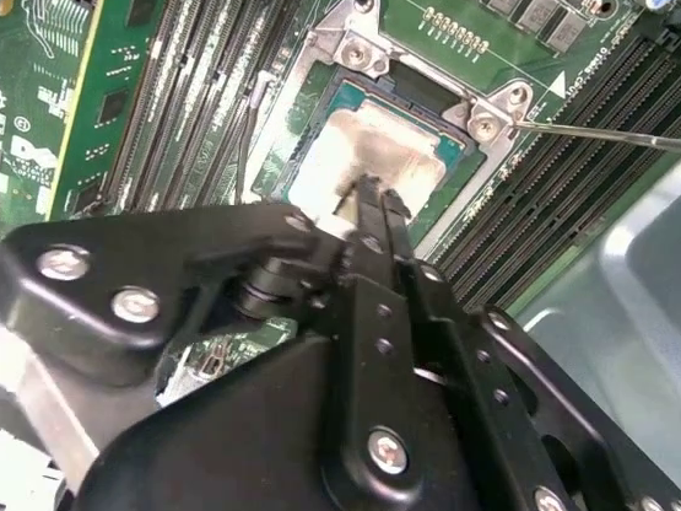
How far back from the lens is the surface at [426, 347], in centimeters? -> 10.4
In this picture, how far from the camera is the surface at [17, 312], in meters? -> 0.063
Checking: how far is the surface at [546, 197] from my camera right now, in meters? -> 0.170
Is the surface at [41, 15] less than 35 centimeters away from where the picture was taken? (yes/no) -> yes
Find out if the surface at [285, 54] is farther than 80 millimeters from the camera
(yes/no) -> yes
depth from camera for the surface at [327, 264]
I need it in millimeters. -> 110
